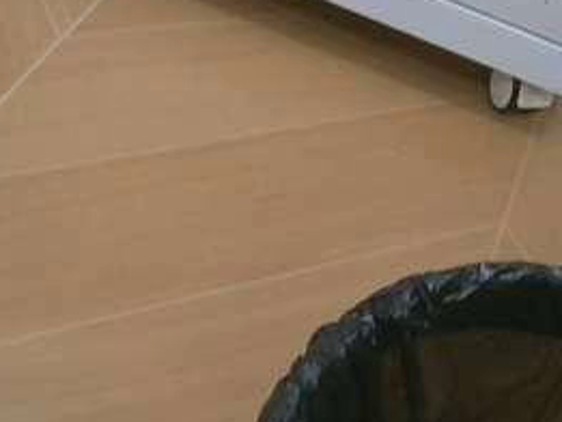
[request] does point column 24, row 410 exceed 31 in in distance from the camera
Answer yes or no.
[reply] No
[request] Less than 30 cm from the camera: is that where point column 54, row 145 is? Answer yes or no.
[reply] No
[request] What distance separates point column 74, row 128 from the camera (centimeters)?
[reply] 67.7
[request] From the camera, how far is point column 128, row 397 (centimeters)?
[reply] 53.5
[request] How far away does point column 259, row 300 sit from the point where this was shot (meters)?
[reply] 0.600
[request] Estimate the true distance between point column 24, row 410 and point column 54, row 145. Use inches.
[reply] 8.8
